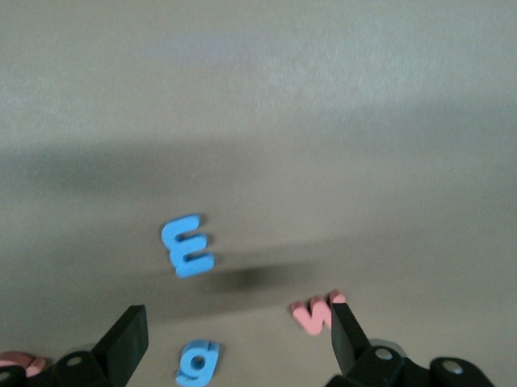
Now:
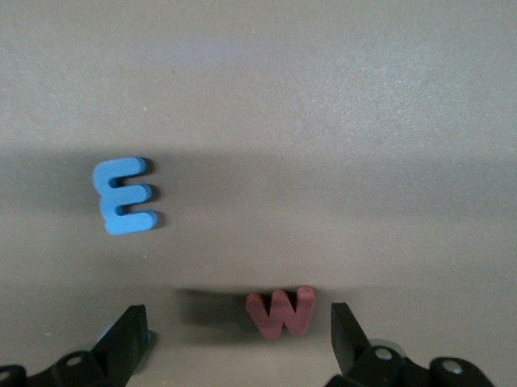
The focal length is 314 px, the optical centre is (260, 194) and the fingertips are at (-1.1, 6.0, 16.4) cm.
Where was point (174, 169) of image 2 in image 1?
[221, 216]
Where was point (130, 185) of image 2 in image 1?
[191, 238]
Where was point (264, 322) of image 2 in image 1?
[309, 323]
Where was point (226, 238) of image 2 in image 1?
[270, 263]
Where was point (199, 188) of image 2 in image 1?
[244, 228]
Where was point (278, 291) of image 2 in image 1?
[314, 297]
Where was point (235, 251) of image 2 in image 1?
[278, 273]
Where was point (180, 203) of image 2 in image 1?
[231, 241]
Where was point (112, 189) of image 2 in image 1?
[178, 243]
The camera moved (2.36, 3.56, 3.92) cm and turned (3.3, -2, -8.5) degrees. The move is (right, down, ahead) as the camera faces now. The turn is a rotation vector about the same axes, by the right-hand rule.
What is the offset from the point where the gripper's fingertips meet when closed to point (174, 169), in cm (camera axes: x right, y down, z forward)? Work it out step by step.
Match in image 1: (221, 216)
Lens distortion: small
Without the rotation = (221, 216) rotated by (-3.3, 2, 8.5) degrees = (228, 229)
Disparity in y = 229 - 169 = 60 px
Pixels from centre = 229 - 194 = 35 px
Depth = (focal length · move down - pixels from centre · move ahead) / disparity = (314 · 3.56 - 35 · 3.92) / 60 = (1117.84 - 137.2) / 60 = 980.64 / 60 = 16.3 cm
Right of the camera = (x - centre x) · depth / focal length = (174 - 260) · 16.3 / 314 = -4.5 cm
Down from the camera = (y - centre y) · depth / focal length = (169 - 194) · 16.3 / 314 = -1.3 cm
From the fingertips = (right, down, depth) - fingertips = (-4.5, -1.3, 16.3) - (-1.1, 6.0, 16.4) = (-3.4, -7.3, -0.1) cm
Is that point where the fingertips would close? no
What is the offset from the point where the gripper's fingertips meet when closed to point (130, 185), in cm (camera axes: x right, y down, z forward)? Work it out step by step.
Match in image 1: (191, 238)
Lens distortion: small
Without the rotation = (191, 238) rotated by (-3.3, 2, 8.5) degrees = (195, 246)
Disparity in x = 195 - 130 = 65 px
Pixels from centre = 195 - 260 = -65 px
Depth = (focal length · move right - pixels from centre · move ahead) / disparity = (314 · 2.36 - (-65) · 3.92) / 65 = (741.04 - (-254.8)) / 65 = 995.84 / 65 = 15.3 cm
Right of the camera = (x - centre x) · depth / focal length = (130 - 260) · 15.3 / 314 = -6.3 cm
Down from the camera = (y - centre y) · depth / focal length = (185 - 194) · 15.3 / 314 = -0.4 cm
From the fingertips = (right, down, depth) - fingertips = (-6.3, -0.4, 15.3) - (-1.1, 6.0, 16.4) = (-5.2, -6.4, -1.1) cm
Is that point where the fingertips would close? no
